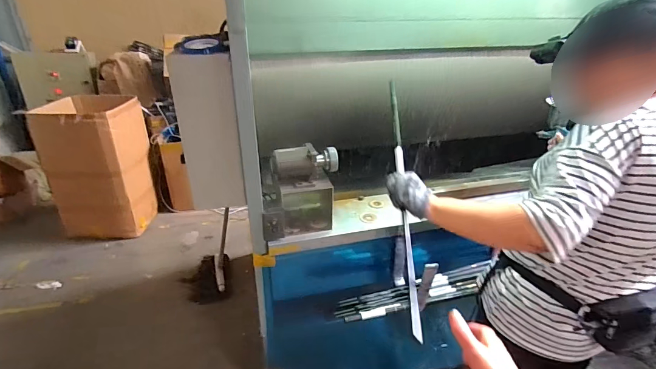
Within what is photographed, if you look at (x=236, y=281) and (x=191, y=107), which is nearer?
(x=191, y=107)

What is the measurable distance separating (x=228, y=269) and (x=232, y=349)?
1.615 ft

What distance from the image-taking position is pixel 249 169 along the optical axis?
94.5 centimetres

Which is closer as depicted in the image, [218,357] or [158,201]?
[218,357]

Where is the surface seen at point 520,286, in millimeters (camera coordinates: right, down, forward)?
(444, 236, 832)

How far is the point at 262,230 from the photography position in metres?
1.013

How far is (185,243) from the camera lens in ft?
7.229

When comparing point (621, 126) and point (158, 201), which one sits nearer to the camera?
point (621, 126)

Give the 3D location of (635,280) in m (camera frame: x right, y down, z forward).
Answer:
(0.629, 0.196, 0.738)

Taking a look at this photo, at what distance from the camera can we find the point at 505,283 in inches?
33.85

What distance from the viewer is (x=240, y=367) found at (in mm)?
1507

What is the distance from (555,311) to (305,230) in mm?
645

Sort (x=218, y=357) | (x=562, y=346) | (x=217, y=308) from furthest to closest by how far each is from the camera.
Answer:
(x=217, y=308) → (x=218, y=357) → (x=562, y=346)

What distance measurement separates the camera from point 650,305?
74.9 cm

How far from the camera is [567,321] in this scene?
30.66 inches

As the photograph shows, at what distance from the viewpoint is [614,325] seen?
746mm

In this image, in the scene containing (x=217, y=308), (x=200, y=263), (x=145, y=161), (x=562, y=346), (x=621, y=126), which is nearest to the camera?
(x=621, y=126)

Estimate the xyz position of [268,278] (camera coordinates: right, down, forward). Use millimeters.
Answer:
(-179, 284, 1093)

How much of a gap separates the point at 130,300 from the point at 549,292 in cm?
193.0

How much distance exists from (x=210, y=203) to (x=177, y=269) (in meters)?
1.321

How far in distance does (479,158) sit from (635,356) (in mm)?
1098

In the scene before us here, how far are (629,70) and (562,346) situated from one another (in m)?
0.600

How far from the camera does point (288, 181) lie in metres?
1.009
